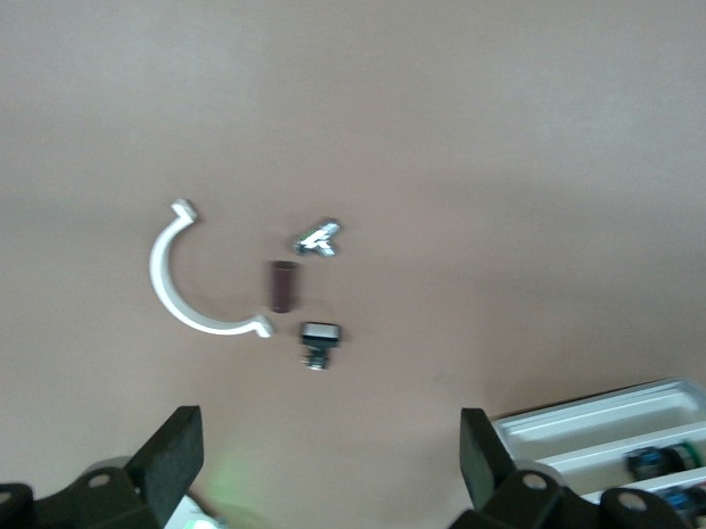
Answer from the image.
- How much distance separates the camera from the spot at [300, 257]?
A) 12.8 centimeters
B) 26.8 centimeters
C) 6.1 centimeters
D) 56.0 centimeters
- D
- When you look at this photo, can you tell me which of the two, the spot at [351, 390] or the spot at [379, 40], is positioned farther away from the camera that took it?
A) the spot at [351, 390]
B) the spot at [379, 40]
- A
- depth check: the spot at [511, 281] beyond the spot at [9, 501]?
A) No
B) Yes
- B
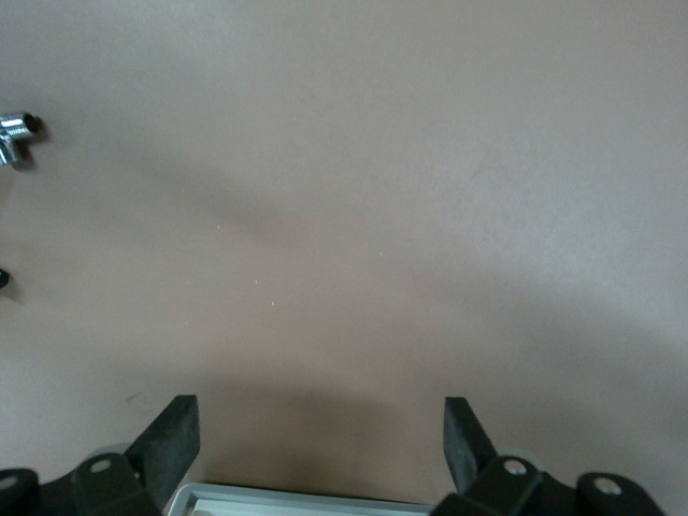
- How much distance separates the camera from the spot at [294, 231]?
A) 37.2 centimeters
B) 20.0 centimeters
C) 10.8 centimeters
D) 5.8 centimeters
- A
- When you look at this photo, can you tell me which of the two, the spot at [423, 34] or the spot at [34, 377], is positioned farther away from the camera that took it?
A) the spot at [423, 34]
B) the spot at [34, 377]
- B
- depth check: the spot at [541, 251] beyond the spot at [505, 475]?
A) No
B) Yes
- B
